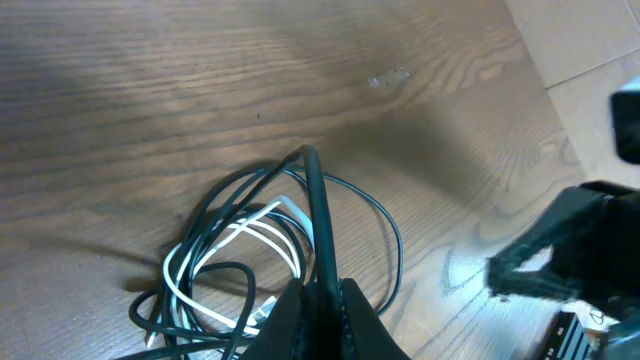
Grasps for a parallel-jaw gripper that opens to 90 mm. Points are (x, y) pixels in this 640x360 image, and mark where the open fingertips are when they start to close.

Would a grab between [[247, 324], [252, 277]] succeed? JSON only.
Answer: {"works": false, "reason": "finger_hits_object"}

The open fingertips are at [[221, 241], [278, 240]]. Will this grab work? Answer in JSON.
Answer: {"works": false, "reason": "misses"}

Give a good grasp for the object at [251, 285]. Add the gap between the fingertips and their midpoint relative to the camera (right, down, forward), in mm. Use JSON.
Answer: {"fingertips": [[220, 279], [274, 302]], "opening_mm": 48, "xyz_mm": [-57, 85, 249]}

